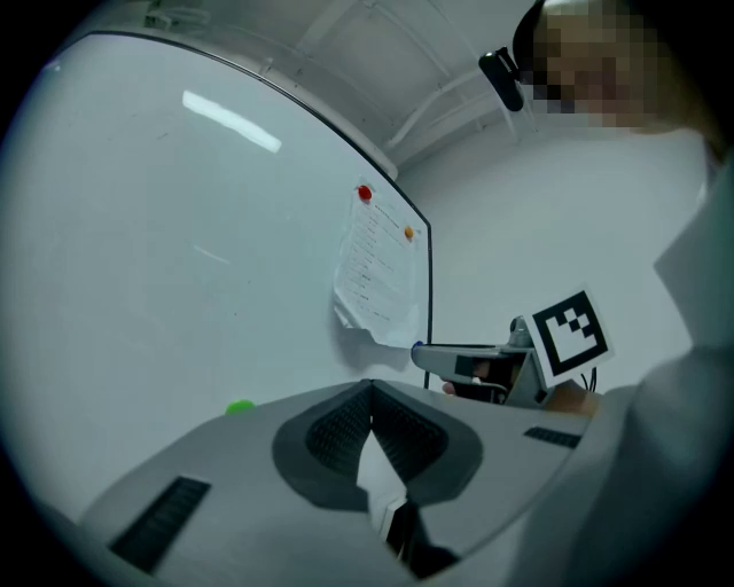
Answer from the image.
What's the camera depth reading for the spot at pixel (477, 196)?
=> approximately 108.8 cm
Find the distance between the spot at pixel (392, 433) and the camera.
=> approximately 8.1 cm
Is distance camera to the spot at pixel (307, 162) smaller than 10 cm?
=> no
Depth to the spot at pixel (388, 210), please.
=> approximately 34.5 cm
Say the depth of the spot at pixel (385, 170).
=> approximately 126.0 cm
